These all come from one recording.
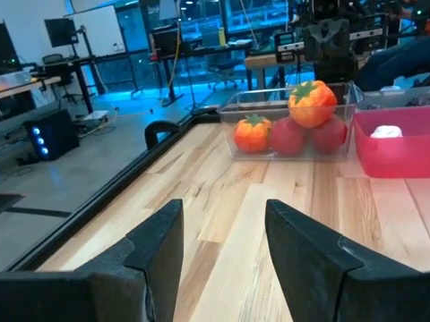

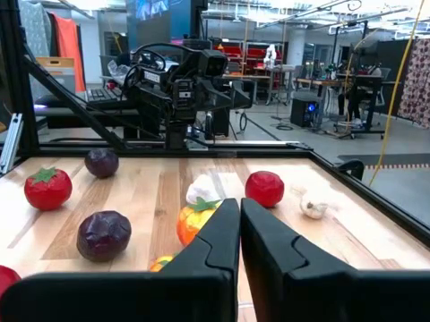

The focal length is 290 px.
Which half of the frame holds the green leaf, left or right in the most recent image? left
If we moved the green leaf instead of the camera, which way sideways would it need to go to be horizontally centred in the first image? left
